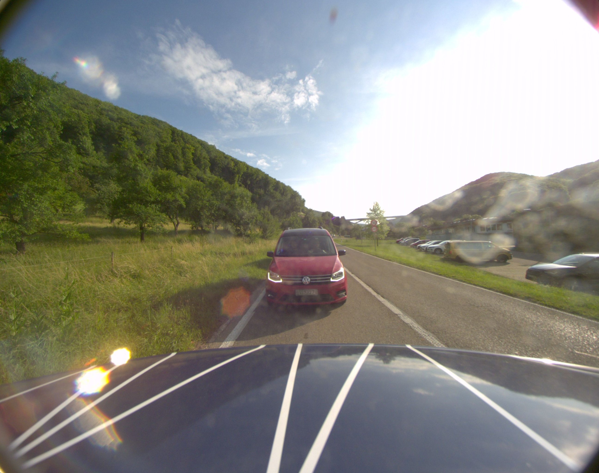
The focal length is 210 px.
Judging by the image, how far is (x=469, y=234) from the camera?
49.4 meters

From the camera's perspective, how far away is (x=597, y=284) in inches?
365

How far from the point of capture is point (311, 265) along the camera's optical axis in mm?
4682

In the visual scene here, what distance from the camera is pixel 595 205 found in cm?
2110

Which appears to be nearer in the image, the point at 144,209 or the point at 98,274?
the point at 98,274

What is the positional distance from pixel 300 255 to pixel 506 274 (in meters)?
16.1

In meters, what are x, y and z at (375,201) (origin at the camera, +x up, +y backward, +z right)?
(6.54, -37.37, 13.37)

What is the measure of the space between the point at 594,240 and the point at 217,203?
37426 millimetres

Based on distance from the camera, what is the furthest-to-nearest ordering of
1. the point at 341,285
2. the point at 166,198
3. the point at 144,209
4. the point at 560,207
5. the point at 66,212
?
the point at 560,207
the point at 166,198
the point at 144,209
the point at 66,212
the point at 341,285

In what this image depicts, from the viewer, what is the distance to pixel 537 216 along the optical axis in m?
27.0

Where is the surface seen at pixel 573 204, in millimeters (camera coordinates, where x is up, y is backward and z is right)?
(3596, -22364, 29063)

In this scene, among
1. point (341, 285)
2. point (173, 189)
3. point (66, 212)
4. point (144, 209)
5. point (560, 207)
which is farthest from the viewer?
point (560, 207)

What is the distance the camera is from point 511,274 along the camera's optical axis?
45.7 feet

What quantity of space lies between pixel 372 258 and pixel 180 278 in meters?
12.0

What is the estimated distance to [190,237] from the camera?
23096 mm

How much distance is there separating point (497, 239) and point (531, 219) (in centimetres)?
1580

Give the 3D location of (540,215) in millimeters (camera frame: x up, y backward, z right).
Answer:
(2966, -26648, 30378)

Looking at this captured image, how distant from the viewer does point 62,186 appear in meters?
12.2

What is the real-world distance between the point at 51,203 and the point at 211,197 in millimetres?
17013

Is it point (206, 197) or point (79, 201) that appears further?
point (206, 197)

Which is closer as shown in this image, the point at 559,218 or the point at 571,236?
the point at 571,236

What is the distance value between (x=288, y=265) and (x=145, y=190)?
1834cm

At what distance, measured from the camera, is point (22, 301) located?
4.23m
